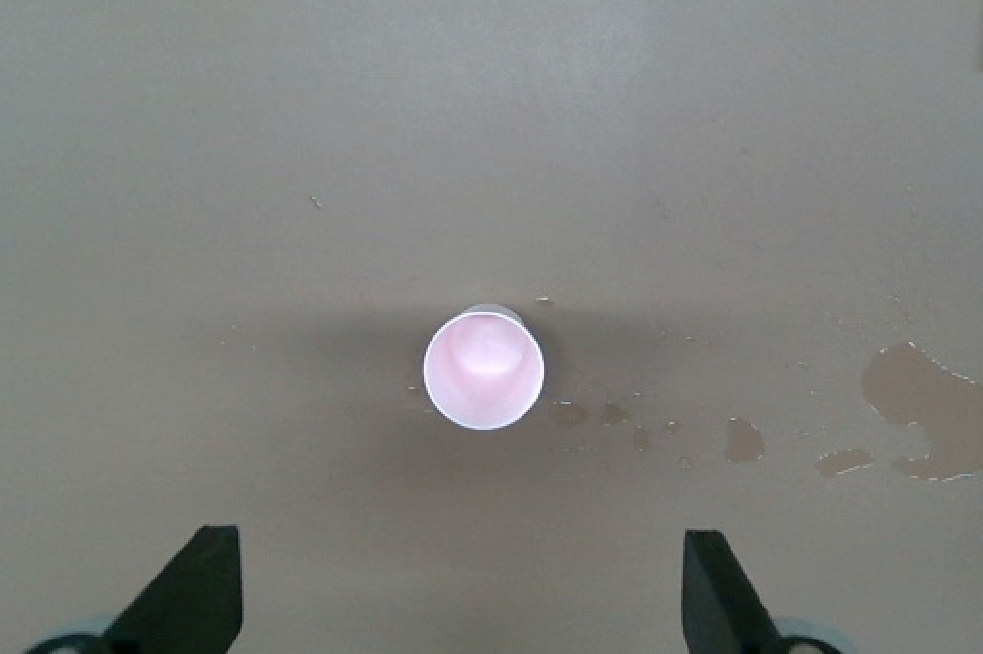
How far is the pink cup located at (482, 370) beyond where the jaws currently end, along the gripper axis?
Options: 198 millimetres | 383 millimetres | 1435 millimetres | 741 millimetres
383 millimetres
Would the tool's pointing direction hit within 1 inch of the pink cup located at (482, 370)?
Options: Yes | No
No
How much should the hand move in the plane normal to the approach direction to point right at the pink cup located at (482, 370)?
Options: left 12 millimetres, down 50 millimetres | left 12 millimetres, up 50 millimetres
left 12 millimetres, down 50 millimetres
